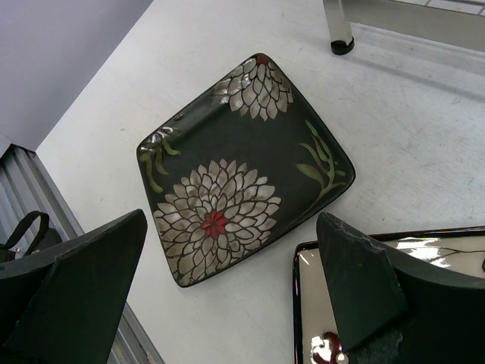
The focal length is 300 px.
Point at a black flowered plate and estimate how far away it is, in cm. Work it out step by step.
Pixel: (246, 162)
Endpoints: (156, 224), (315, 112)
Apparent size = sqrt((315 - 156)^2 + (224 - 112)^2) = 194 px
Real size: about 19.3 cm
Distance = focal length * real size / apparent size = 300 * 19.3 / 194 = 29.8 cm
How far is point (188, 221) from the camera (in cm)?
31.1
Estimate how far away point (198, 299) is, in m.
0.290
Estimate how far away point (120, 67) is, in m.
0.485
